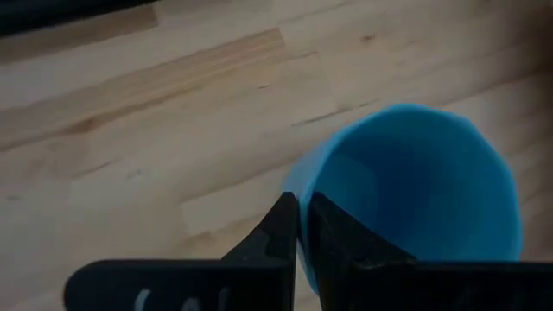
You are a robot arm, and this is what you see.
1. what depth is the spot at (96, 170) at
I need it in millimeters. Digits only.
175
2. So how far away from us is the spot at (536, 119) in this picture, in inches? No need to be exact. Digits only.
9
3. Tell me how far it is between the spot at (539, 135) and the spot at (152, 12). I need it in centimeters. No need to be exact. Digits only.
31
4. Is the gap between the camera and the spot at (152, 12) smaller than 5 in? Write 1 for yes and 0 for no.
0
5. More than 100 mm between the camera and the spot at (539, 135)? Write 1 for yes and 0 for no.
1
